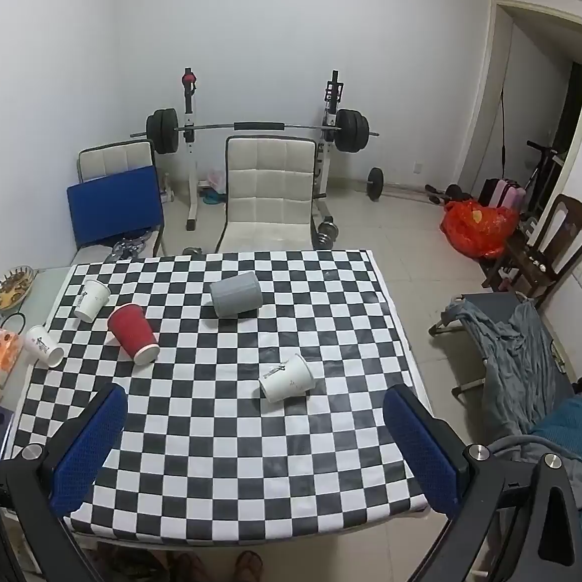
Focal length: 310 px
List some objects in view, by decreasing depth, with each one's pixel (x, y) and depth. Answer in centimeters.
1. red plastic bag: [474, 230]; 183.4 cm
2. barbell: [351, 132]; 180.6 cm
3. white chair: [270, 179]; 133.4 cm
4. blue board: [100, 208]; 130.2 cm
5. white chair: [103, 160]; 128.1 cm
6. white paper cup: [95, 294]; 67.4 cm
7. gray cup: [232, 296]; 66.0 cm
8. red paper cup: [128, 323]; 59.6 cm
9. white paper cup: [38, 341]; 56.9 cm
10. white paper cup: [294, 377]; 54.1 cm

